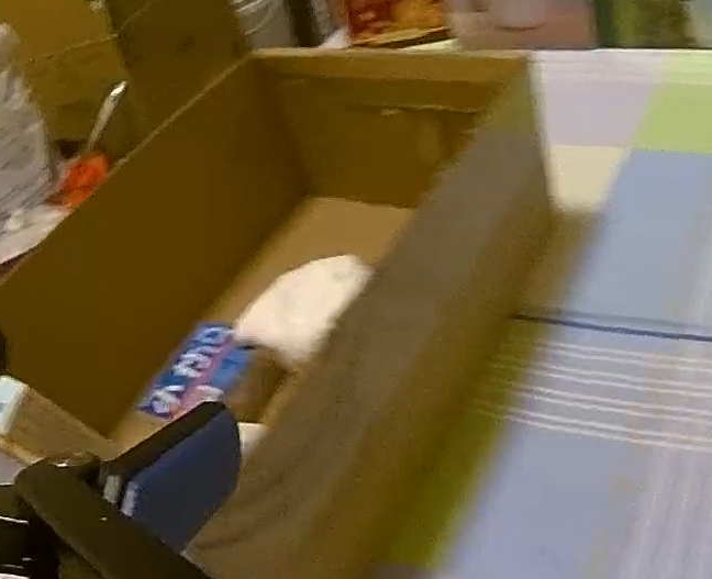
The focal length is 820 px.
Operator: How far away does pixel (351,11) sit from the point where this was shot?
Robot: 771 mm
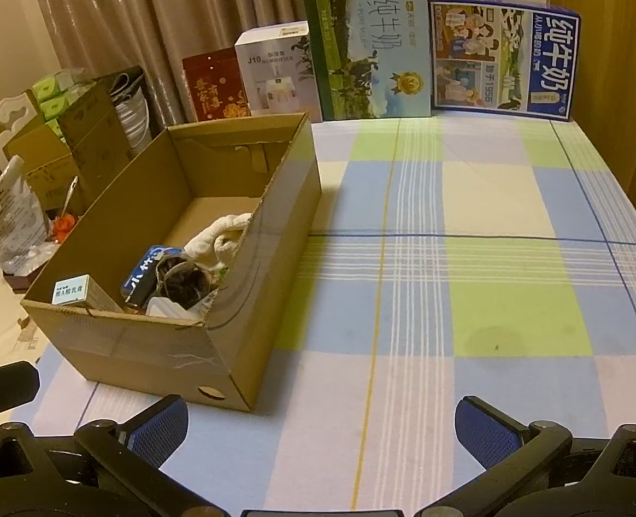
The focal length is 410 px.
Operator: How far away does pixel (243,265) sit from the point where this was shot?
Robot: 318 mm
